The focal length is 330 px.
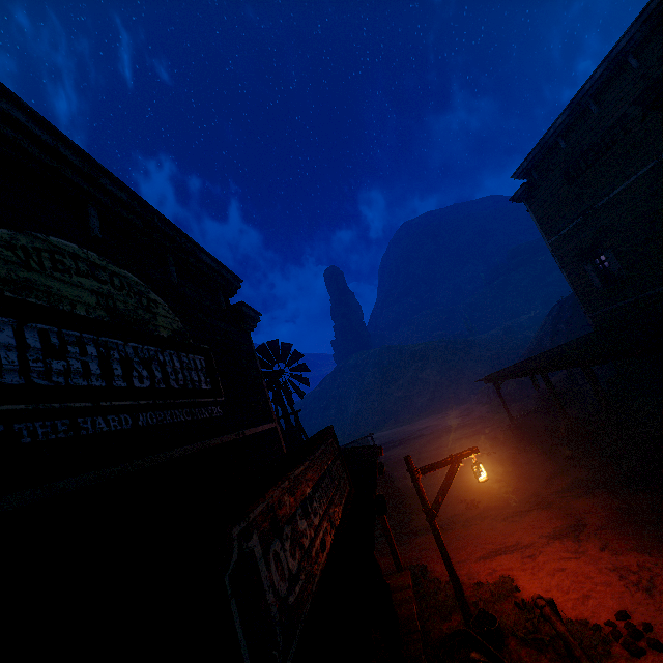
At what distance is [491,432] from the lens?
873 inches

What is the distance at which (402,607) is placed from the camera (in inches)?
247

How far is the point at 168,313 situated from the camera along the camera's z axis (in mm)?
5445

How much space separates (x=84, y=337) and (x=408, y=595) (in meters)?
7.31

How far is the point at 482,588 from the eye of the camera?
7605 mm

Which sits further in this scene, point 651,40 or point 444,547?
point 651,40

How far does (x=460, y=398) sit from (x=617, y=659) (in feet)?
138

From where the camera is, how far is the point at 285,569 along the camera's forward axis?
68.9 inches

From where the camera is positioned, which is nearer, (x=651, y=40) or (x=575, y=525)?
(x=575, y=525)

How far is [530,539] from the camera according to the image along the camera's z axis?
8852mm

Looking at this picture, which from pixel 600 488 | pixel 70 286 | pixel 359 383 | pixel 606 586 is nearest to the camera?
pixel 70 286

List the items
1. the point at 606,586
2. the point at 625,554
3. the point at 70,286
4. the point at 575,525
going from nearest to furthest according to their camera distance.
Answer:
the point at 70,286 → the point at 606,586 → the point at 625,554 → the point at 575,525

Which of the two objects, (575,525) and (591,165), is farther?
(591,165)

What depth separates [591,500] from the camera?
9.62m

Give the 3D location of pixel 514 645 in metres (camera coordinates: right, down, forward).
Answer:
(3.24, 5.58, 5.88)

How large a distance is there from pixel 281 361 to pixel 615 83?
51.7 ft

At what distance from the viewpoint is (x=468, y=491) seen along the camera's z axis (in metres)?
13.5

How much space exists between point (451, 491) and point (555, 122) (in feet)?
53.0

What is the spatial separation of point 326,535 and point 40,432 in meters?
2.54

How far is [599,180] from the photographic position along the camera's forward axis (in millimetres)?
13227

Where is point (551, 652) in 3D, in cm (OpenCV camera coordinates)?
(367, 535, 553)

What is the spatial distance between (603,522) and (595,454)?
5.31 metres

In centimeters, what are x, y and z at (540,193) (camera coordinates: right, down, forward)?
(1014, -672, 1611)
